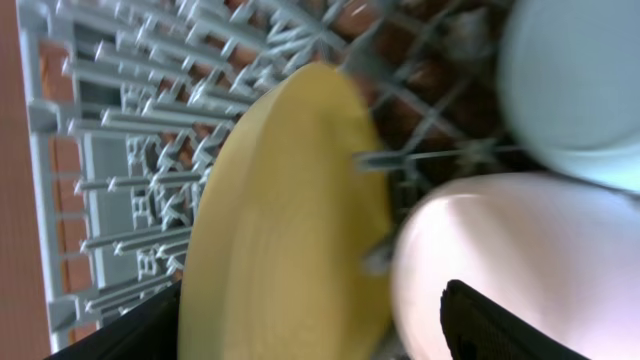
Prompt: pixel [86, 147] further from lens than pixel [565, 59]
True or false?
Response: True.

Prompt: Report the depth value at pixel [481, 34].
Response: 20 cm.

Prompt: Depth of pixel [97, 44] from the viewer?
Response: 33 cm.

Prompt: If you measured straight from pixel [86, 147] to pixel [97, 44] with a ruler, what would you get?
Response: 11 cm.

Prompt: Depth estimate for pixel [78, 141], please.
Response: 33 cm.

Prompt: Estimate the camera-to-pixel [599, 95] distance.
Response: 11 cm.

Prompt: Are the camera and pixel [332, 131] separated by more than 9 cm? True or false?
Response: True.

